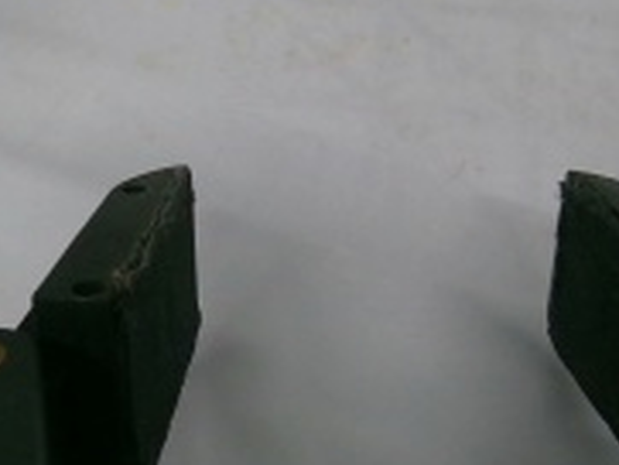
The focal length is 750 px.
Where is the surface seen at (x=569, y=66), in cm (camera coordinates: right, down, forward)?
(5.2, -3.3, 14.5)

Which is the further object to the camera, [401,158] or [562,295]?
[401,158]

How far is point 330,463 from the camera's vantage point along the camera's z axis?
11.0 centimetres

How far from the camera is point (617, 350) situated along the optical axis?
0.269 feet

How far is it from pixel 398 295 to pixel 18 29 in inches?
3.82

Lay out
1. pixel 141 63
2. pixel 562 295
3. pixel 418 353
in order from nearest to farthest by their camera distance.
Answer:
1. pixel 562 295
2. pixel 418 353
3. pixel 141 63

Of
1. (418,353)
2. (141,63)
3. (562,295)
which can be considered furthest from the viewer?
(141,63)

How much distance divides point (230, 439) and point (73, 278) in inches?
1.90

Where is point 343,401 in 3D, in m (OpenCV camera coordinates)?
(0.005, 0.026, 0.114)

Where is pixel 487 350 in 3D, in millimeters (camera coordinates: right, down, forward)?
(28, 18, 117)

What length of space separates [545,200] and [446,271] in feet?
0.08

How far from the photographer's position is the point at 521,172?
0.13 m

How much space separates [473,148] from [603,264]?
0.06m

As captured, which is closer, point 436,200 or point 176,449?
point 176,449

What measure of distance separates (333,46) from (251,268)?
52mm

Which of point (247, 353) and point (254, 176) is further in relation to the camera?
point (254, 176)

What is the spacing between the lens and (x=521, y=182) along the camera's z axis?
13.2 cm

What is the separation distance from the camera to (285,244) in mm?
127

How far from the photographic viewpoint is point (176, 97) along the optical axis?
143 millimetres

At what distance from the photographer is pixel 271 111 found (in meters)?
0.14

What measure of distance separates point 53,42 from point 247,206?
0.06 m

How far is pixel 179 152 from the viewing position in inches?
5.39

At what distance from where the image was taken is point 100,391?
2.78 inches
